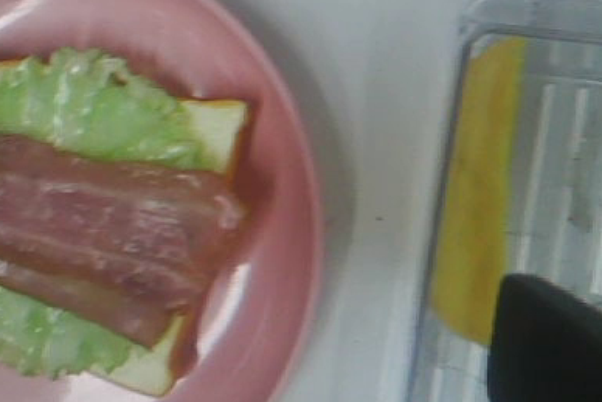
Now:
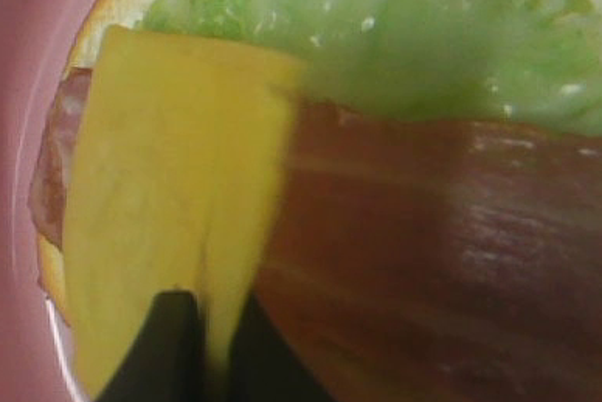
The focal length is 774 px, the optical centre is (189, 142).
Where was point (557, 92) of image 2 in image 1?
[169, 149]
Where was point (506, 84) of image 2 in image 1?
[146, 145]
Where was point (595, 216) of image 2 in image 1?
[181, 204]
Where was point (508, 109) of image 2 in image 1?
[147, 157]
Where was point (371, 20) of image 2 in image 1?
[86, 109]
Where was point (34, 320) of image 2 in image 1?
out of view
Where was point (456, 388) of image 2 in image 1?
[124, 286]
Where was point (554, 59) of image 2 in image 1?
[168, 134]
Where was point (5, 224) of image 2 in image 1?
out of view
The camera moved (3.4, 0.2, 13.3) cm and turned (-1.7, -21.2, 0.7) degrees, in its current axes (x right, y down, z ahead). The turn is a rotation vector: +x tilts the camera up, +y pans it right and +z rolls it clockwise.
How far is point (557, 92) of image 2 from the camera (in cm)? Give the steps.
In image 1: (169, 149)
Lens distortion: small
Corrected for the turn = (169, 149) rotated by (1.7, 21.2, -0.7) degrees = (466, 124)
Parallax in x = 466 - 557 = -91 px
Pixels from centre = 466 - 189 = 277 px
Depth = (focal length × move right - pixels from centre × move ahead) / parallax = (774 × 3.4 - 277 × 13.3) / (-91) = (2631.6 - 3684.1) / (-91) = -1052.5 / (-91) = 11.6 cm
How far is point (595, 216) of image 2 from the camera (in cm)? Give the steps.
In image 1: (181, 204)
Lens distortion: small
Corrected for the turn = (181, 204) rotated by (1.7, 21.2, -0.7) degrees = (480, 182)
Parallax in x = 480 - 595 = -115 px
Pixels from centre = 480 - 189 = 291 px
Depth = (focal length × move right - pixels from centre × move ahead) / parallax = (774 × 3.4 - 291 × 13.3) / (-115) = (2631.6 - 3870.3) / (-115) = -1238.7 / (-115) = 10.8 cm
